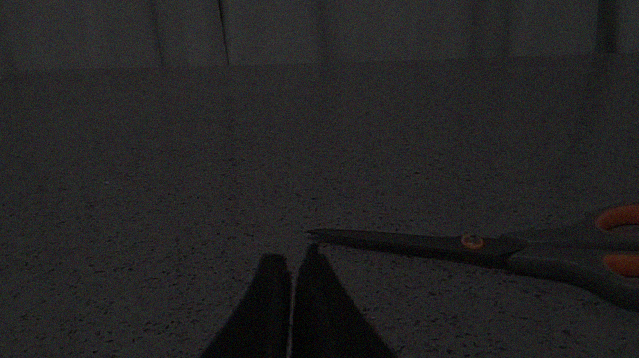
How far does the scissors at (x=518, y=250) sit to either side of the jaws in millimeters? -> right 109
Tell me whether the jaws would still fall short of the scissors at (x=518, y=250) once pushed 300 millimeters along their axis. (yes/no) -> no
